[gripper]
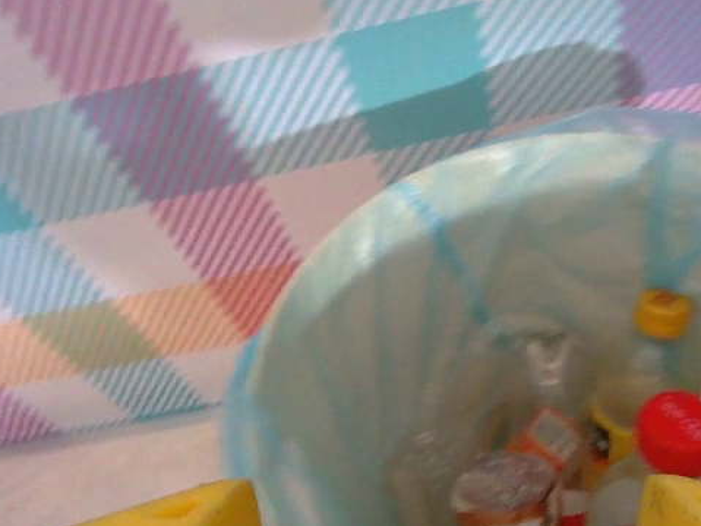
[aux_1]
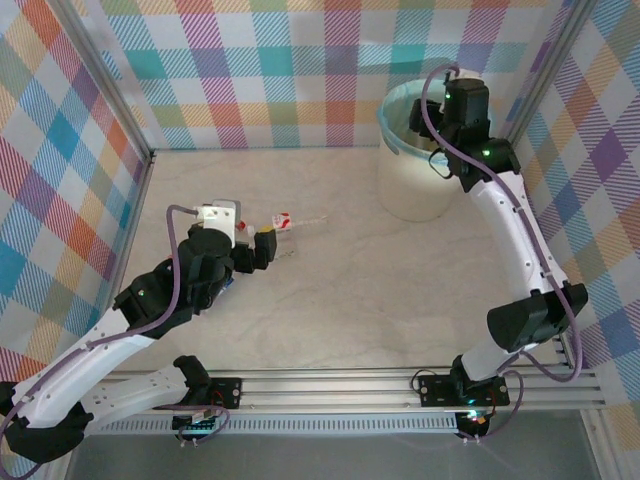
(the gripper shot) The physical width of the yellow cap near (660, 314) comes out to 3.0 cm.
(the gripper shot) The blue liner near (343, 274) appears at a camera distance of 29.8 cm.
